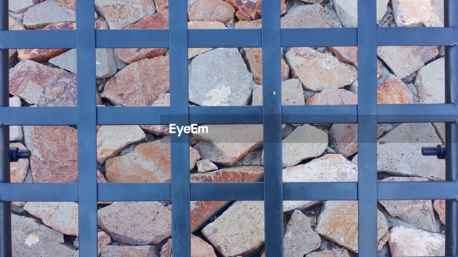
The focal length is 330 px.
<question>Set the gripper width for the gray stone at pixel [410, 151]: how wide is it in centimetres? Round it.</question>
<answer>Around 11 centimeters.</answer>
<question>Compute the depth of the gray stone at pixel [410, 151] in camera coordinates. Give it in centimetres. Round it.</question>
<answer>Around 53 centimeters.</answer>
<question>If you measured the angular rock fragment at pixel [145, 164] with a tape, what would you get along its longest side in centimetres? Round it.</question>
<answer>Around 15 centimeters.</answer>
<question>Tell me how far into the scene the angular rock fragment at pixel [145, 164] sits, measured from the camera. Give it in centimetres. Round it.</question>
<answer>Around 53 centimeters.</answer>
<question>The reddish brown stone at pixel [220, 176] is how far from the camera in centimetres? Round it.</question>
<answer>Around 53 centimeters.</answer>
